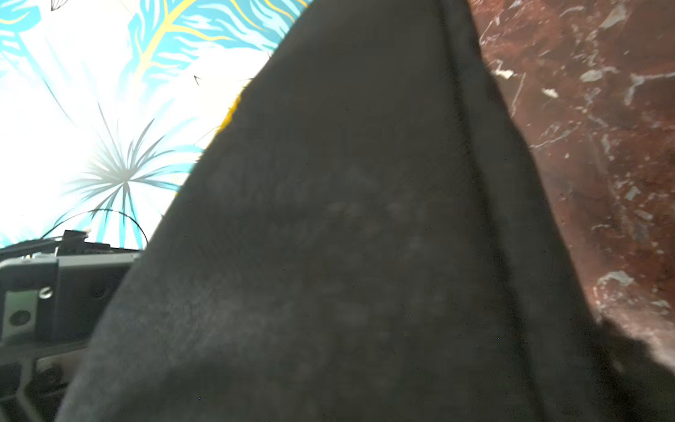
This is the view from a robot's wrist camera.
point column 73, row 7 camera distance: 54.1 cm.
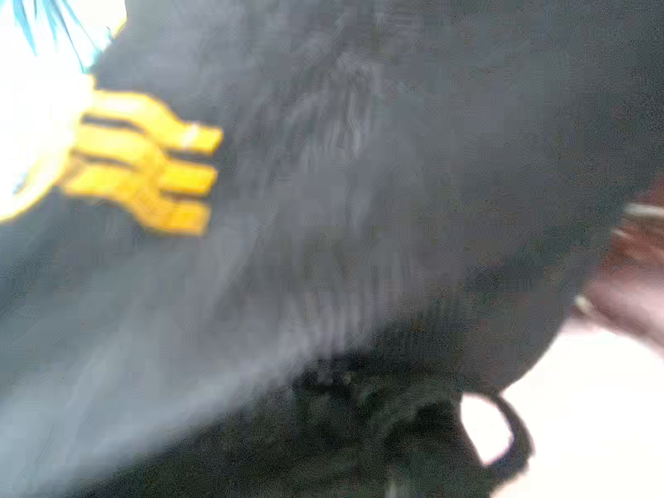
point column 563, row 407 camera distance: 12.0 cm.
